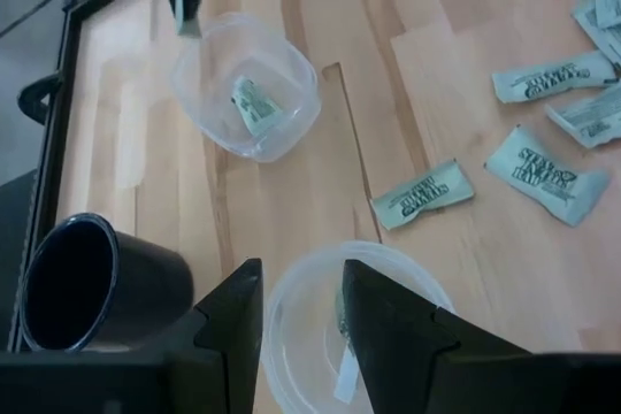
<question>What move in the plane normal to the approach direction makes the tool tip face the green-and-white Stevia packet @ 260,110 head-on?</question>
<answer>20 mm left and 25 mm up.</answer>
<question>What move in the plane normal to the approach direction makes the tool tip face the black cup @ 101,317 head-on?</question>
<answer>116 mm left and 88 mm down.</answer>
<question>gripper pushed 130 mm where it points... still short of the green-and-white Stevia packet @ 260,110?</question>
<answer>Yep.</answer>
